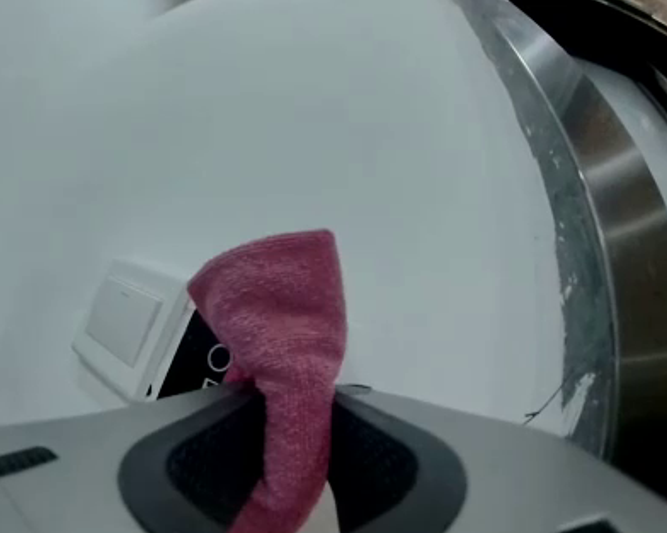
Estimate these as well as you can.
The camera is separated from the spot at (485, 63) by 23 centimeters.
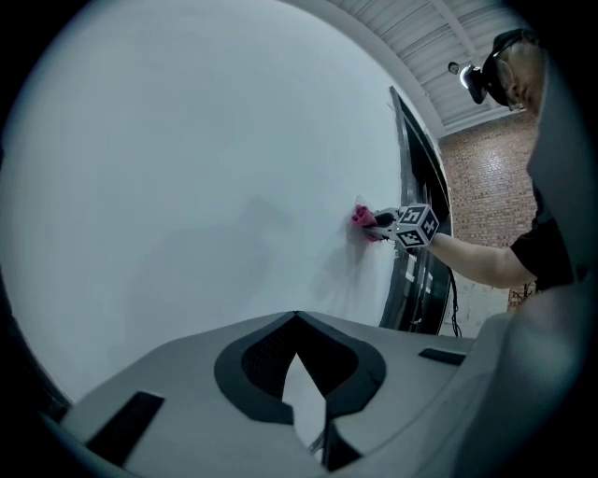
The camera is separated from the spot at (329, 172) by 38 centimeters.
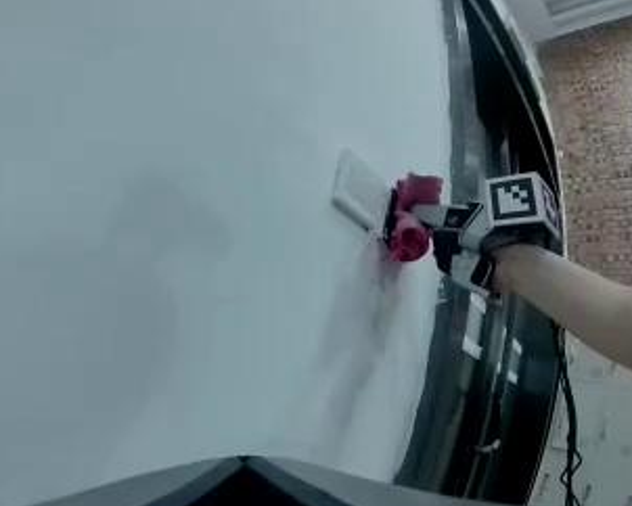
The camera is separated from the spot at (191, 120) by 28 centimeters.
